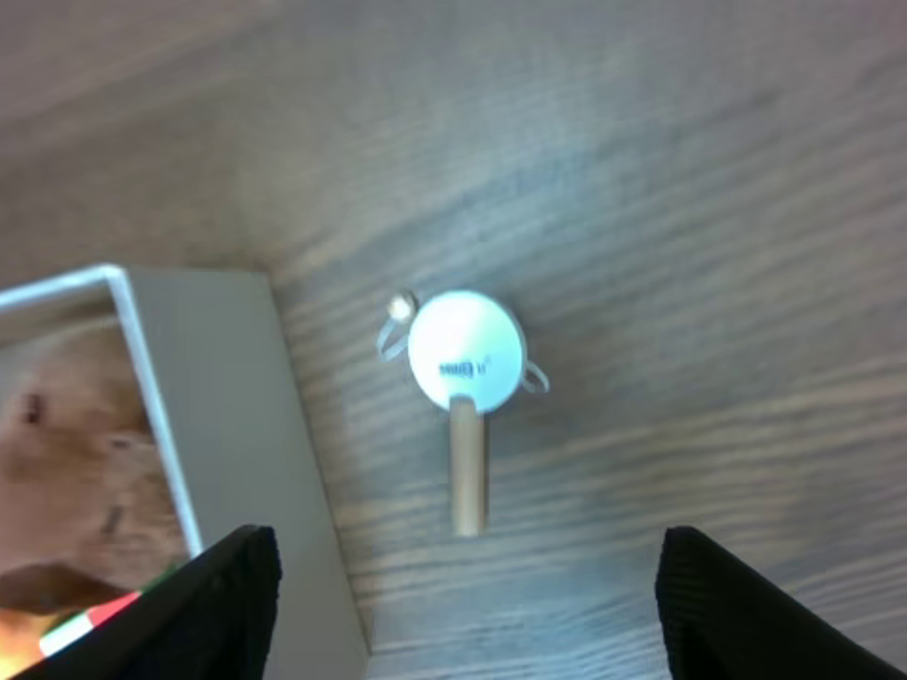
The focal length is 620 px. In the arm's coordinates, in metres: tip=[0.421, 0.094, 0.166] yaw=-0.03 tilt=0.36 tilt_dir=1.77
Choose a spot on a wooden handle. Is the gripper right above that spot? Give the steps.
Wooden handle: at (469, 446)
Going straight down, the gripper lands at: (491, 392)
Error right in the image ≈ -0.009 m
Error up in the image ≈ -0.023 m
Image right, in the arm's axes = (cos(yaw), sin(yaw)) = (cos(-0.03), sin(-0.03)) = (1.000, -0.030)
Image up, in the arm's axes = (-sin(yaw), cos(yaw)) = (0.030, 1.000)
Move = error right × image right + error up × image up = -0.009 × (1.000, -0.030) + (-0.023) × (0.030, 1.000) = (-0.010, -0.023) m
Goal = tip + move = (0.421, 0.094) + (-0.010, -0.023) = (0.411, 0.071) m
Distance to move = √((-0.010)² + (-0.023)²) = 0.025 m
Lined up (within 0.02 m)? 0.025 ≥ 0.02, so no
